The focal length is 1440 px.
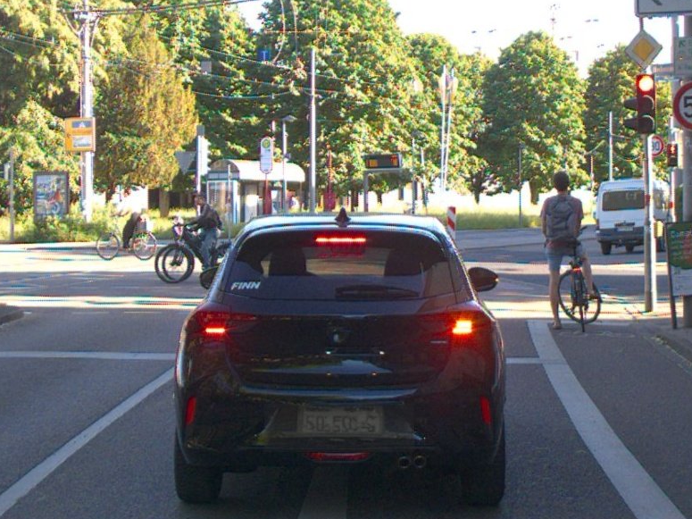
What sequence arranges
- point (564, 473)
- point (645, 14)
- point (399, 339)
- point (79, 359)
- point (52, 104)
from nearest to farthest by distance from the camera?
point (399, 339) < point (564, 473) < point (79, 359) < point (645, 14) < point (52, 104)

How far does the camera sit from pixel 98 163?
217 feet

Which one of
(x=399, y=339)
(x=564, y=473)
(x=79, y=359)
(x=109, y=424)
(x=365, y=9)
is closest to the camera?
(x=399, y=339)

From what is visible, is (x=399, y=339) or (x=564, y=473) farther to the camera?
(x=564, y=473)

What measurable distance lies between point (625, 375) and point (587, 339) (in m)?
3.51

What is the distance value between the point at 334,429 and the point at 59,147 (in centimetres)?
5646

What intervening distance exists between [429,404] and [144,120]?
2243 inches

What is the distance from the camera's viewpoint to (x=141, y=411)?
10590 millimetres

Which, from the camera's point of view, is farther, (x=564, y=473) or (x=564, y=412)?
(x=564, y=412)

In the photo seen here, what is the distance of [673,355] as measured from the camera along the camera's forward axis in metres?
14.7

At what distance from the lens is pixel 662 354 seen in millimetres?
14768

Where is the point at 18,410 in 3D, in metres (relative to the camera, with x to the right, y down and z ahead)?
(-2.38, 1.04, 10.62)

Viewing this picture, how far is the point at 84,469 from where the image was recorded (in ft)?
27.2

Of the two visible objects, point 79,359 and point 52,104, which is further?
point 52,104

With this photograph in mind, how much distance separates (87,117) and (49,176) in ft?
9.46

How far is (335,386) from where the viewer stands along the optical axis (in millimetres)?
7007

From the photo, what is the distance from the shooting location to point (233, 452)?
7055 millimetres

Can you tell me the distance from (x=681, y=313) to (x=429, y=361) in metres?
13.6

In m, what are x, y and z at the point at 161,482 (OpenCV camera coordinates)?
(-1.01, 1.16, 7.98)

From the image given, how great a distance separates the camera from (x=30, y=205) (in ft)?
206

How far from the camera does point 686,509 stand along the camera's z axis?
23.9ft

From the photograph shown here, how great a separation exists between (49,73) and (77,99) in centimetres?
378

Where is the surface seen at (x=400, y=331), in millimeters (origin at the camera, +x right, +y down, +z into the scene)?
(263, 331, 6942)
